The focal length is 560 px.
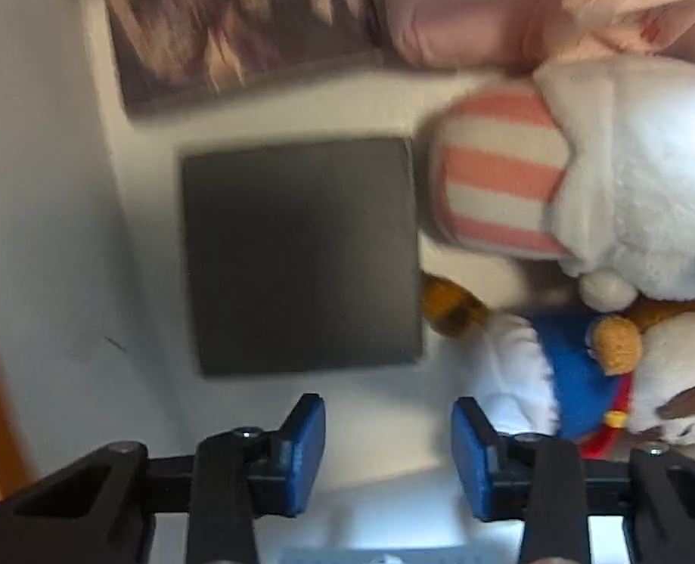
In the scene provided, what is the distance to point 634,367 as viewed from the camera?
15.7cm

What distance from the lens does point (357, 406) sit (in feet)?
0.653

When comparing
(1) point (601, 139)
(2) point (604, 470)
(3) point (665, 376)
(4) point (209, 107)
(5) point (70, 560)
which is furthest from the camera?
(4) point (209, 107)

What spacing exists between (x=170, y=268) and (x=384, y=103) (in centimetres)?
9.2

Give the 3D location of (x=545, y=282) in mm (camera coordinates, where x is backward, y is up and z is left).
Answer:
(-191, 0, -69)

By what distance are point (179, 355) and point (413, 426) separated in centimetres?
8.8

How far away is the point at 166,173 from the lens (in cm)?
18.7

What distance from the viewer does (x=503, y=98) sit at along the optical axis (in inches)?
5.84

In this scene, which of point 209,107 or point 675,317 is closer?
point 675,317

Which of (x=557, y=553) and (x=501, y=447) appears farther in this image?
(x=501, y=447)

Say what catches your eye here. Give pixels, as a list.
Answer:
- white plush dog [650, 191]
- picture book [240, 2]
- black square box [301, 255]

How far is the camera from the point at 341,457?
202mm

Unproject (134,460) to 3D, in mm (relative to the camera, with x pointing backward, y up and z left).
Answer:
(-86, -29, 35)

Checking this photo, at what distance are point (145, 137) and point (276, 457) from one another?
0.132 m

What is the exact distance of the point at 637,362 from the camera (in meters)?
0.156

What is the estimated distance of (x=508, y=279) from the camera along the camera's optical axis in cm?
19.1

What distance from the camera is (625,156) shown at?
0.420ft

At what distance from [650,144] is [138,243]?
165 millimetres
